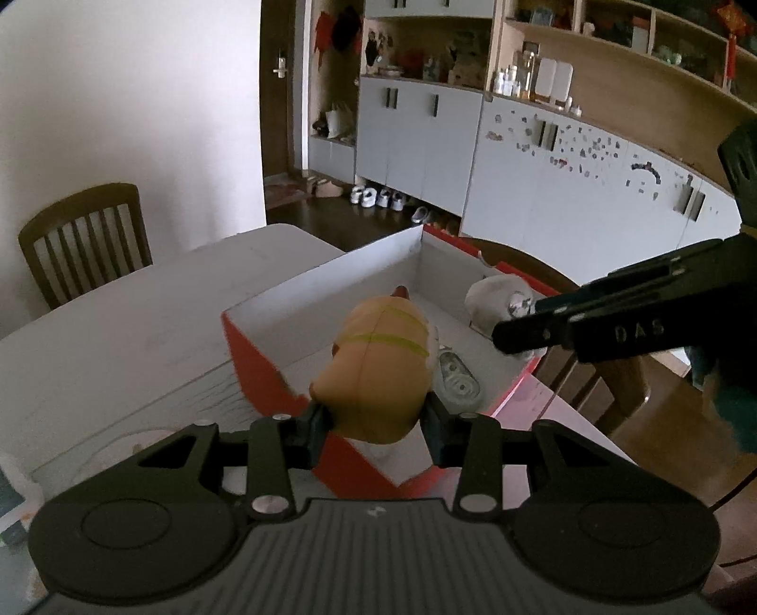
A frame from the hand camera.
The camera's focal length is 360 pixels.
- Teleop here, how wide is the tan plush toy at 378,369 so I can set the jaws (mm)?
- around 44mm
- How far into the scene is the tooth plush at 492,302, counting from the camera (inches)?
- around 7.7in
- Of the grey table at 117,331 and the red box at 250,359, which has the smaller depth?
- the red box
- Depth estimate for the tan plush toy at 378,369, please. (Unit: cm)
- around 13.1cm
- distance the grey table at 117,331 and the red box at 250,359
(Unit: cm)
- around 28.5cm
